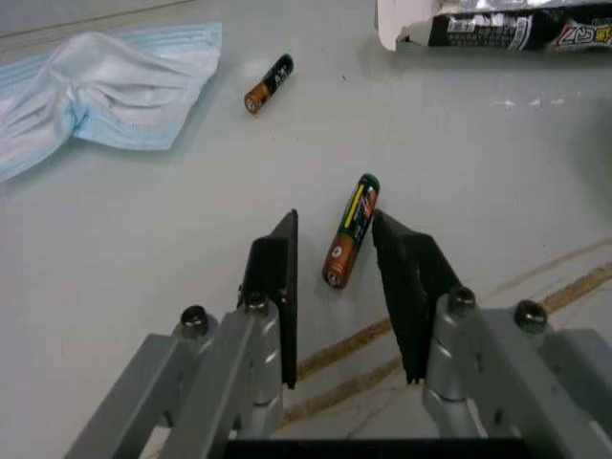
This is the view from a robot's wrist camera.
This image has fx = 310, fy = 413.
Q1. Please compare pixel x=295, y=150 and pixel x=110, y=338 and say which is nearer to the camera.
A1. Pixel x=110, y=338.

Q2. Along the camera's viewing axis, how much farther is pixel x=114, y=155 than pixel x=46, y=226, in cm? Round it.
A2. ~2 cm.

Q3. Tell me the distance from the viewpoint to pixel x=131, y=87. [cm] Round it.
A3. ~20 cm.

